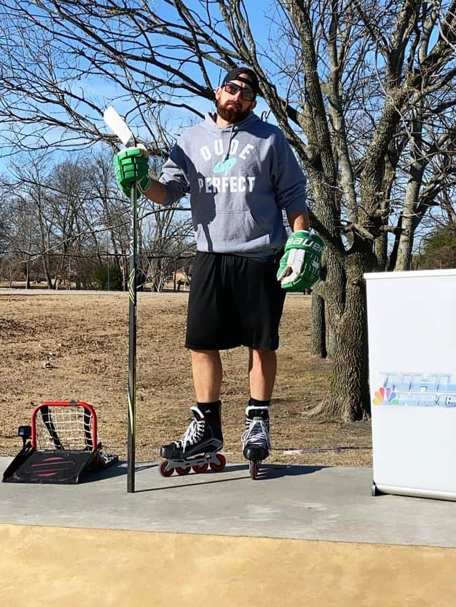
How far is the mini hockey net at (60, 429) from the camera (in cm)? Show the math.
Endpoints: (30, 426), (98, 426)
Real span: about 38.8 cm
Span in the image = 98 - 30 = 68 px
Focal length: about 830 px
Depth = focal length * real span / span in the image = 830 * 38.8 / 68 = 473.6 cm
